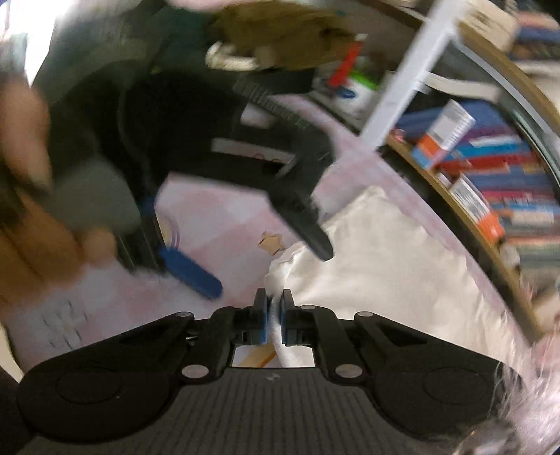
* **the cream garment located at (385, 266)–pixel (159, 147) distance:** 268 mm
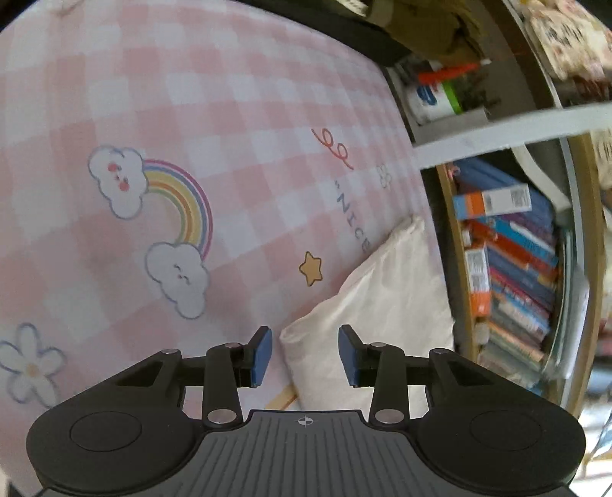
* **the bookshelf located at (516, 267)–the pink checked cloth located at (199, 99) distance:** 590 mm
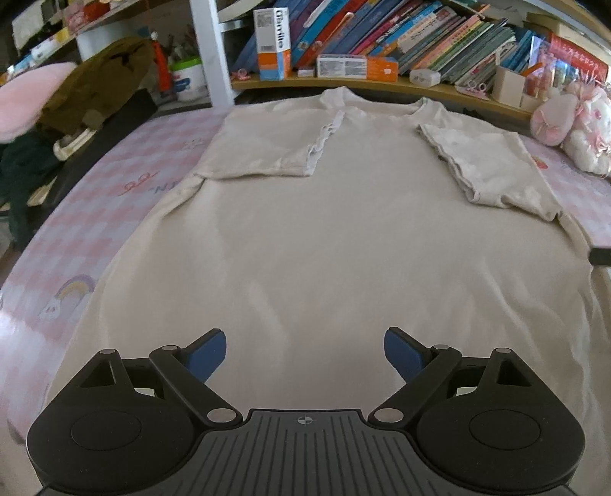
* **pixel (298, 115)–the brown garment located at (96, 84) distance:** 390 mm
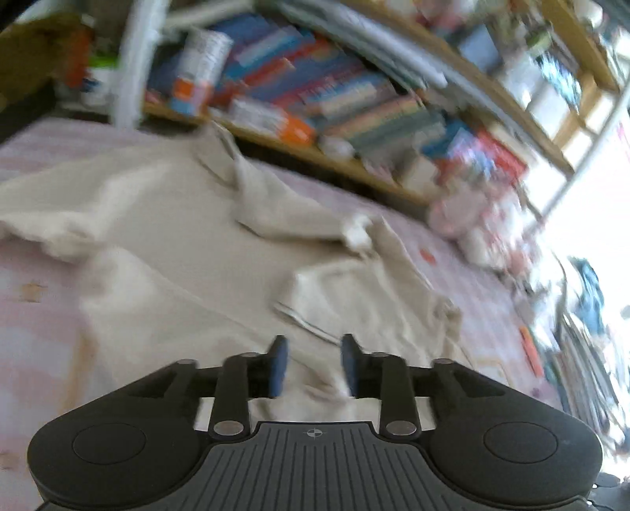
* **pixel (269, 65)–the shirt located at (177, 235) distance:** 350 mm
